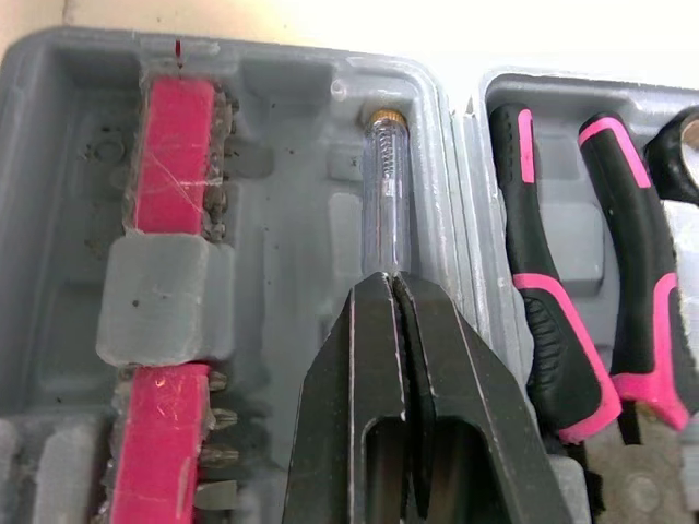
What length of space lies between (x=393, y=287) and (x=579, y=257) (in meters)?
0.066

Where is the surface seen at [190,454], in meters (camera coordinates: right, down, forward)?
(-0.035, 0.043, 0.094)

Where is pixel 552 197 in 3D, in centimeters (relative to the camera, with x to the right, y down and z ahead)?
(6.4, -1.9, 13.2)

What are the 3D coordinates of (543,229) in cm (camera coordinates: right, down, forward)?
(5.6, -0.8, 12.3)

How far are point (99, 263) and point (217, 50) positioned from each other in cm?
6.6

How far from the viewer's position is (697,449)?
0.120m

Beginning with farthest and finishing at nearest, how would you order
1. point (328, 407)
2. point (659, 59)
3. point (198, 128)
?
1. point (659, 59)
2. point (198, 128)
3. point (328, 407)

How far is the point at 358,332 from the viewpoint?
0.070 m

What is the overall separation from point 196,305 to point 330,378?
0.169 ft

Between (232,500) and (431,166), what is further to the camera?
(431,166)

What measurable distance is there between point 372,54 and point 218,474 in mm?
120

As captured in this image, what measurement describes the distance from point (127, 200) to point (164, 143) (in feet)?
0.060

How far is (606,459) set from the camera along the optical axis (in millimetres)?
107

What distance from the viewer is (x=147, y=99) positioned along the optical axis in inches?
4.55

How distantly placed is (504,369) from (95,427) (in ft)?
0.295

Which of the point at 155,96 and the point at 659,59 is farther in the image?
the point at 659,59

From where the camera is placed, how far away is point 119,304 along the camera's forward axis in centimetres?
10.0

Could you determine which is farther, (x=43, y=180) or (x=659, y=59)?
(x=659, y=59)

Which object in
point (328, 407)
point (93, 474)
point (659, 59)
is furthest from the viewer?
point (659, 59)

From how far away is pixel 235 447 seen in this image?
0.103 meters

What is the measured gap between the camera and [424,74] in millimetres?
126

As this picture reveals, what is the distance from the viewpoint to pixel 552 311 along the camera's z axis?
112 mm

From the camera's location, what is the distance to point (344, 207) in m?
0.123
